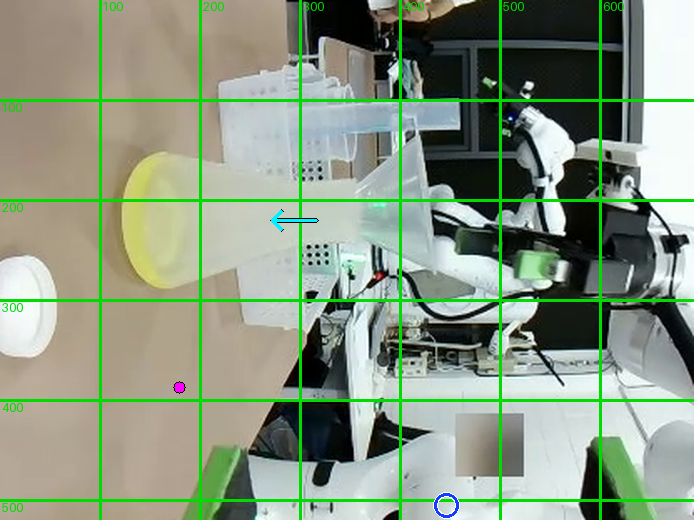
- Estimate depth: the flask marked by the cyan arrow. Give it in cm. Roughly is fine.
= 43
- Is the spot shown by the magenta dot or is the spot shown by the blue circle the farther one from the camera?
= spot shown by the blue circle
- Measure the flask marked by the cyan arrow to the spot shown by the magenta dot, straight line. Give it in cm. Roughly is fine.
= 18
